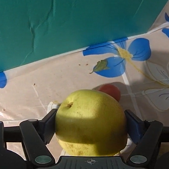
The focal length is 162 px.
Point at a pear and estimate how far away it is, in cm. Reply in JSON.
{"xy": [90, 122], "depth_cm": 11.0}
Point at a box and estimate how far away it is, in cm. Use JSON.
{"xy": [47, 18], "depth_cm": 13.2}
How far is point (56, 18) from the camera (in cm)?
13.7
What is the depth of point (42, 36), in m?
0.15
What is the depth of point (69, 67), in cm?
19.2
